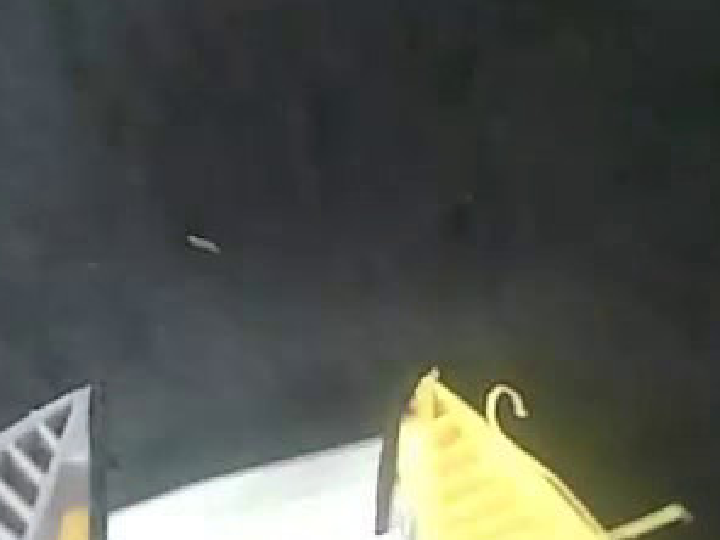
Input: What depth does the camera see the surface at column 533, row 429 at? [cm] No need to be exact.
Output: 16 cm or so.
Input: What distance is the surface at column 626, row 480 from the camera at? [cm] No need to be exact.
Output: That's 16 cm.
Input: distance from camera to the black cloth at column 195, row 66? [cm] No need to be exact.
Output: Roughly 15 cm.
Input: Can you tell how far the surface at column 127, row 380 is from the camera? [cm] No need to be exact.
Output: It's roughly 16 cm from the lens.
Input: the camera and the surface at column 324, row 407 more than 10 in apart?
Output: no
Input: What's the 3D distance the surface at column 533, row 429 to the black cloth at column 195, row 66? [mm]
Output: I get 70 mm.
